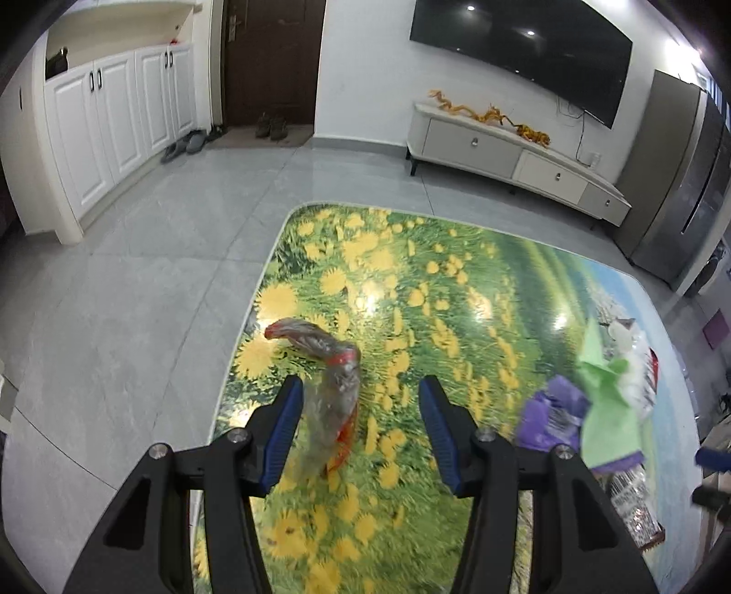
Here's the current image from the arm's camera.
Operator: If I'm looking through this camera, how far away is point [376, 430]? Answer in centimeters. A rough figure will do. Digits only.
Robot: 15
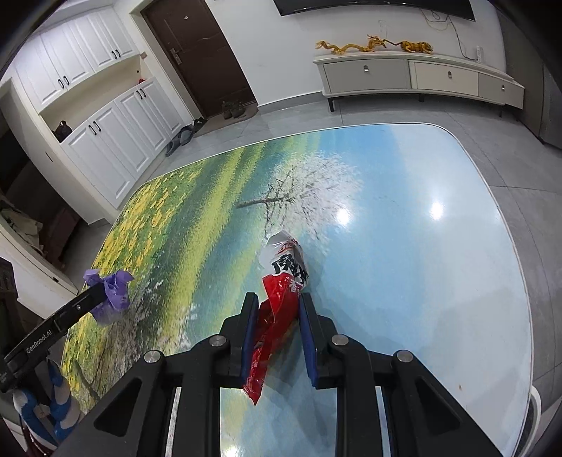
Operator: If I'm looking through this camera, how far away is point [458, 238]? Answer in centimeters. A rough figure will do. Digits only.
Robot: 12
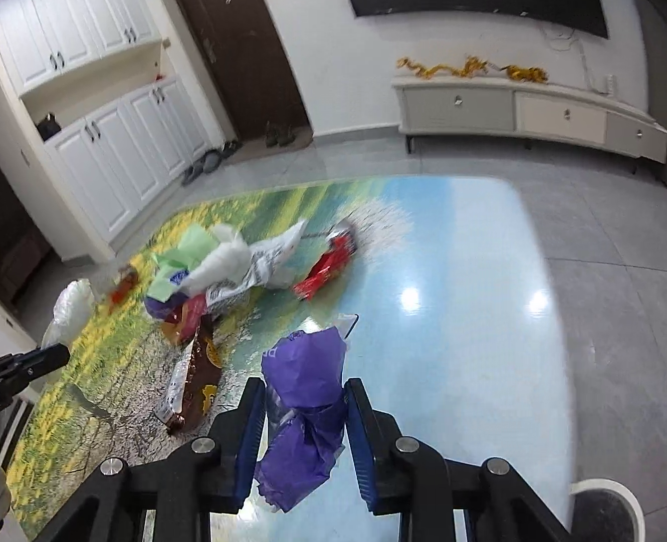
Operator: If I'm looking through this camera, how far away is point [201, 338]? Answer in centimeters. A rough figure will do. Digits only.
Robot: 23
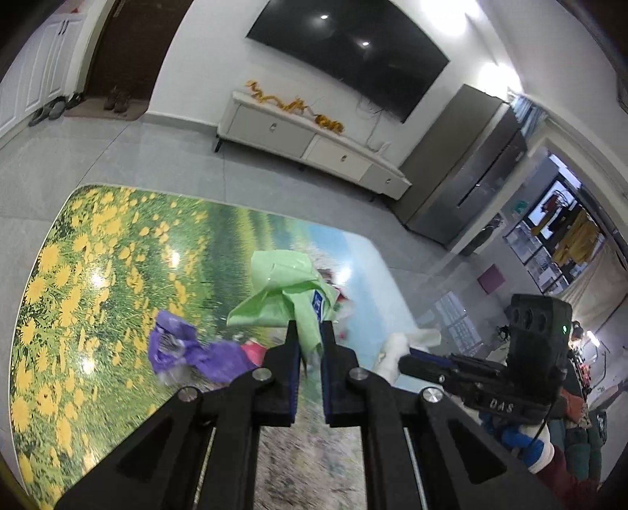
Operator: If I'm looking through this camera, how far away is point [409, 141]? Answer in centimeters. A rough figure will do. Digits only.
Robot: 211
